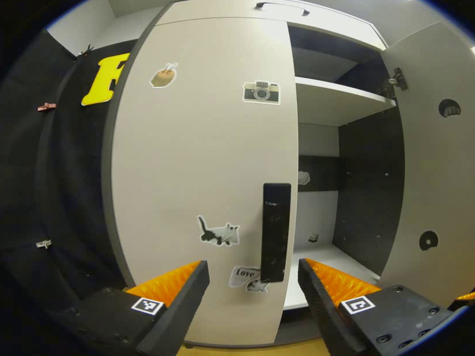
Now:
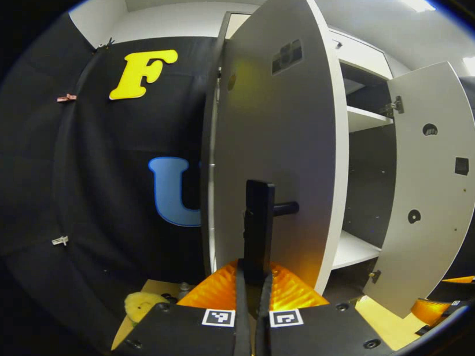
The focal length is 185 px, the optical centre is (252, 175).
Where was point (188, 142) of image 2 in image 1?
hidden
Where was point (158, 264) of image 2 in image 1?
hidden
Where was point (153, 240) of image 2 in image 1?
hidden
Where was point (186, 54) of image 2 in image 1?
hidden
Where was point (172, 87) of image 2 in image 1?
hidden
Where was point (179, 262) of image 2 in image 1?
hidden
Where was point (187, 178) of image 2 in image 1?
hidden
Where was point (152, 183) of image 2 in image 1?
hidden
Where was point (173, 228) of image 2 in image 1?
hidden
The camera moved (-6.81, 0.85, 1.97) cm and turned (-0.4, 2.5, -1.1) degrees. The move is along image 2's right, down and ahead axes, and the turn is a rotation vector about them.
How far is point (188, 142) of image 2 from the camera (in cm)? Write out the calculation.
Match in image 1: hidden, so can't triangulate
Depth: about 53.8 cm
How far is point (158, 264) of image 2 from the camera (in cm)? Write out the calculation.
Match in image 1: hidden, so can't triangulate
Depth: about 52.7 cm
